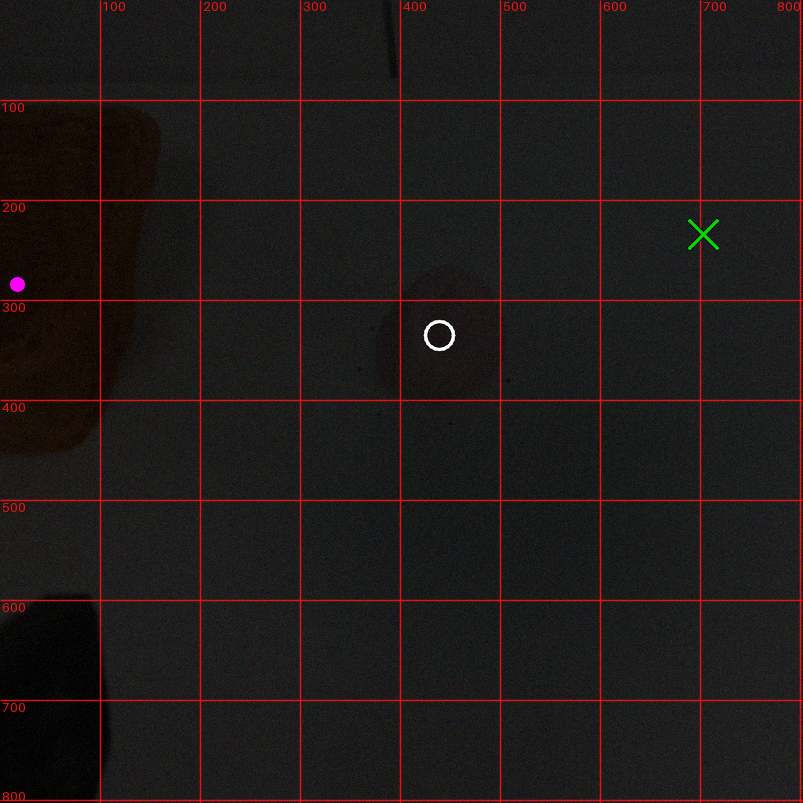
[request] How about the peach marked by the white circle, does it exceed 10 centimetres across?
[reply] no
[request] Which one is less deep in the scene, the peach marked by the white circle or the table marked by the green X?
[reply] the peach
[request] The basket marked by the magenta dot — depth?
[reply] around 56.3 centimetres
